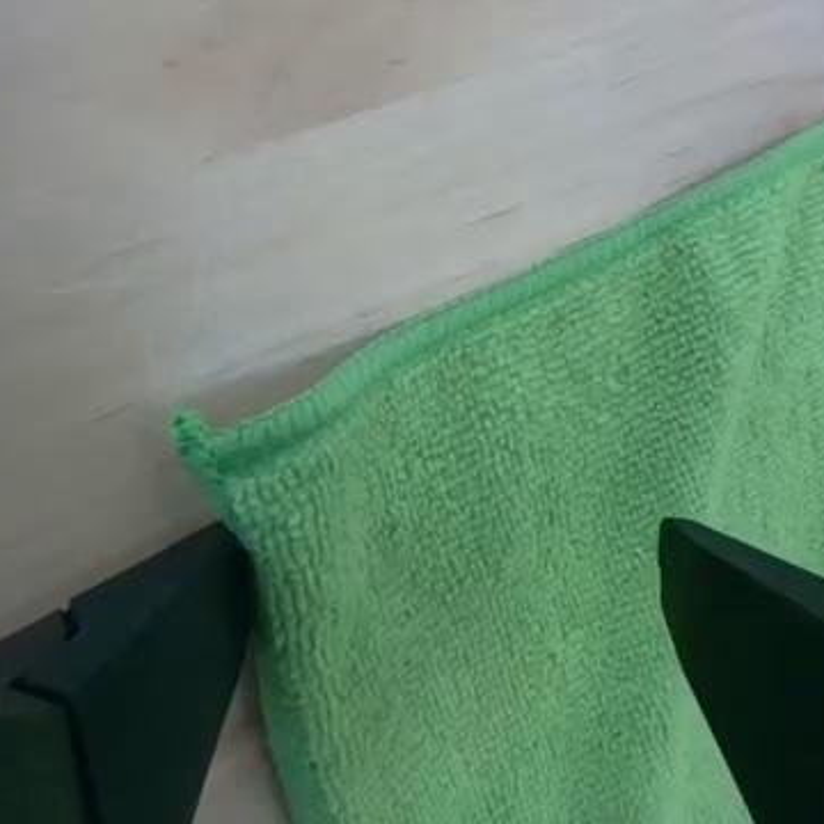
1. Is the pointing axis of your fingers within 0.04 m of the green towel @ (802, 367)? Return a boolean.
False
